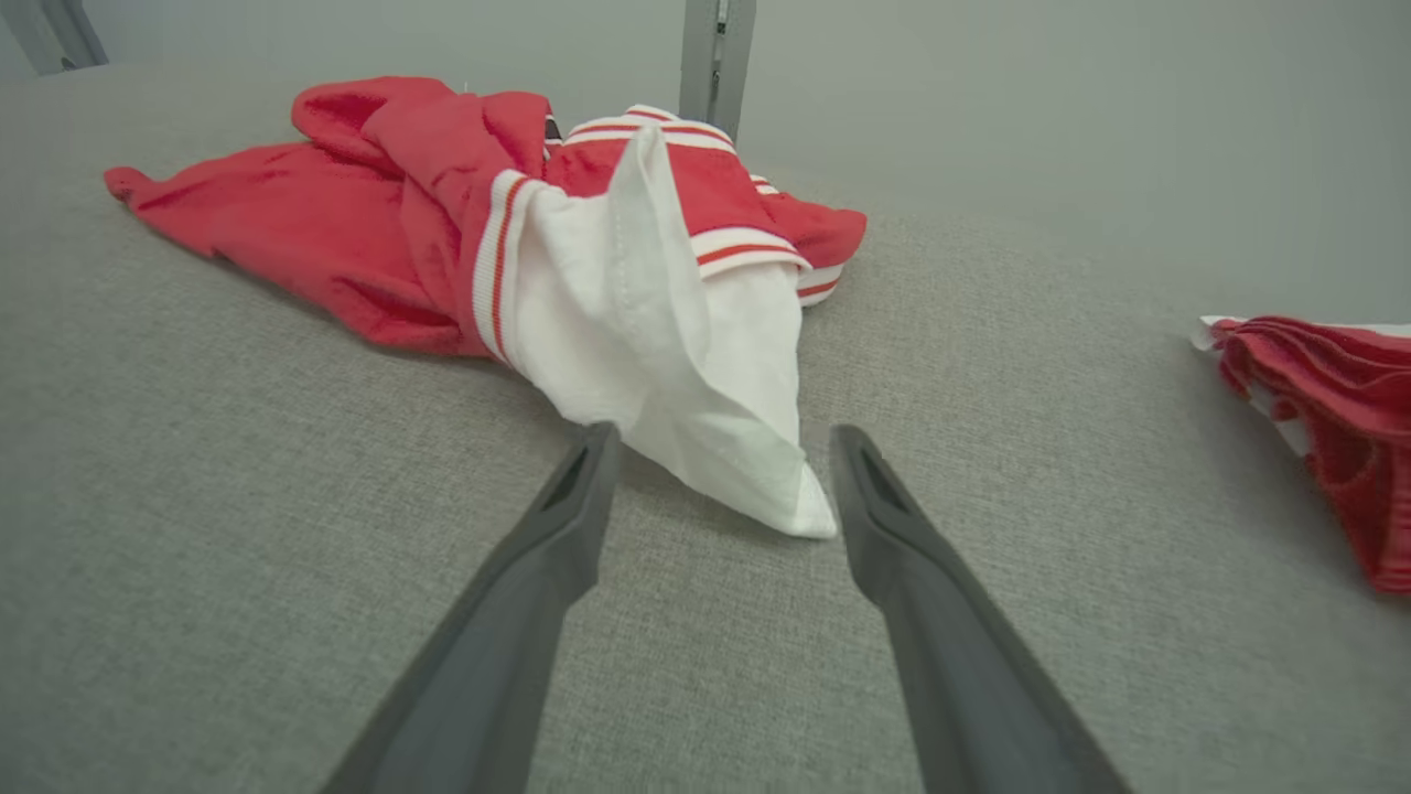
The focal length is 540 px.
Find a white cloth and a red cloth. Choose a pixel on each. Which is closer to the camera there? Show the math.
White cloth: pixel (658, 351), depth ~ 12.8 cm
Red cloth: pixel (1266, 343), depth ~ 21.4 cm
Compare the depths: 12.8 < 21.4
Answer: white cloth
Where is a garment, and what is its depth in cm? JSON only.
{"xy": [419, 207], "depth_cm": 19.7}
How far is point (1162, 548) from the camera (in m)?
0.178
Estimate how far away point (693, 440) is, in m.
0.143
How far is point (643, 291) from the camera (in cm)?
12.7
